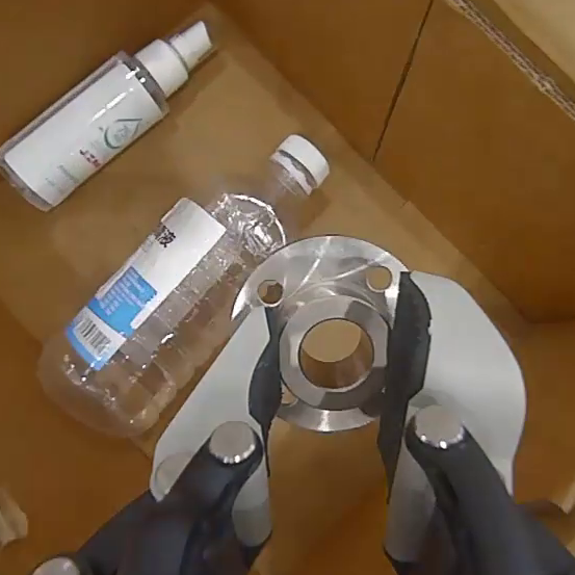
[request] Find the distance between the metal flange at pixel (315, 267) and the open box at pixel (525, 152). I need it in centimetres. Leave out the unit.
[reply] 10.1
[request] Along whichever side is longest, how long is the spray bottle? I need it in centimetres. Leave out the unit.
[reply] 13.9
